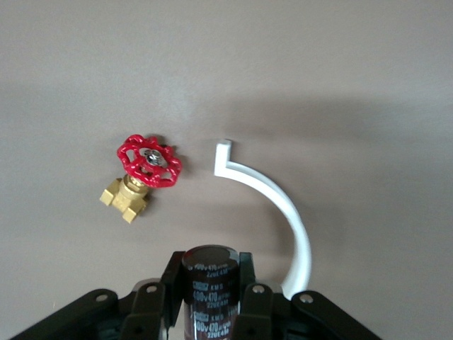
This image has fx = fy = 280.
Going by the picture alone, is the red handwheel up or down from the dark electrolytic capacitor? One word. up
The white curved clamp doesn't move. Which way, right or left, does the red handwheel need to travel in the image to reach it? right
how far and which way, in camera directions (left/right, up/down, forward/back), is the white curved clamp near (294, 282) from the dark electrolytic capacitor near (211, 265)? right by 6.7 centimeters, down by 5.4 centimeters, forward by 11.3 centimeters
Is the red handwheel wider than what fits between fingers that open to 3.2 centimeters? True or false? true
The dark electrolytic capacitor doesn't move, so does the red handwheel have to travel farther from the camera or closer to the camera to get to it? closer
